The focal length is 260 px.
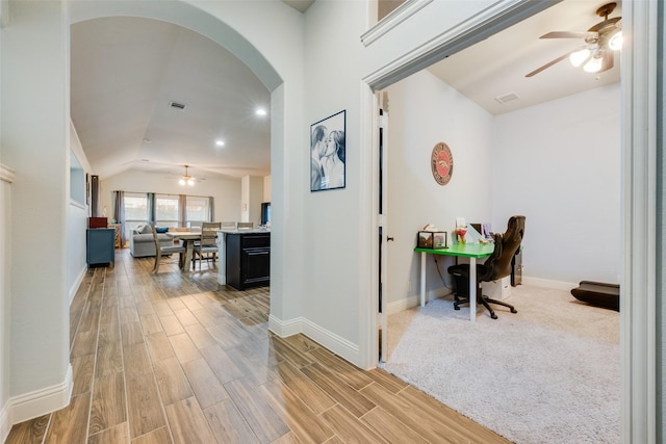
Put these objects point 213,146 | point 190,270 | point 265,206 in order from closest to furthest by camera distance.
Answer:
point 190,270, point 213,146, point 265,206

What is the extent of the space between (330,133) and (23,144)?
1.74 m

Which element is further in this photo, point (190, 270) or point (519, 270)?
point (190, 270)

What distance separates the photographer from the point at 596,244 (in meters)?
3.62

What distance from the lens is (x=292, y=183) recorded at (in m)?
2.31

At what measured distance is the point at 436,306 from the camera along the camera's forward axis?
126 inches

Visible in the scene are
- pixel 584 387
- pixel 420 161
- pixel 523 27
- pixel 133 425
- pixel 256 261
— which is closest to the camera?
pixel 133 425

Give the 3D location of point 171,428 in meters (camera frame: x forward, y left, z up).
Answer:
(1.27, 0.78, -1.00)

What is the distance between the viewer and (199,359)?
6.26ft

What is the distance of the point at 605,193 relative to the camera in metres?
3.55

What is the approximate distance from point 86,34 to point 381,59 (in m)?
2.61

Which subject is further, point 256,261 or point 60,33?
point 256,261

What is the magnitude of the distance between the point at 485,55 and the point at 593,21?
34.2 inches

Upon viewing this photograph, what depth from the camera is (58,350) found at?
1.40 m

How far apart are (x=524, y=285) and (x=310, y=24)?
4601 millimetres

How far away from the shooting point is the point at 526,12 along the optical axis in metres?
1.16

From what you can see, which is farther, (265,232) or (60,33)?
(265,232)

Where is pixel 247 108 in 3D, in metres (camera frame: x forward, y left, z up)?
(4.18, 1.37, 1.81)

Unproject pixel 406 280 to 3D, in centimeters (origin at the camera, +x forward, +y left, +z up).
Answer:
(313, -88, -70)

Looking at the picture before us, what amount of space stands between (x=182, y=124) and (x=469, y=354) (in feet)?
18.5

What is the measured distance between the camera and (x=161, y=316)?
2.76 meters

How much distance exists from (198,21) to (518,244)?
3615 millimetres

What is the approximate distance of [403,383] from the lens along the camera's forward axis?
1.65 m
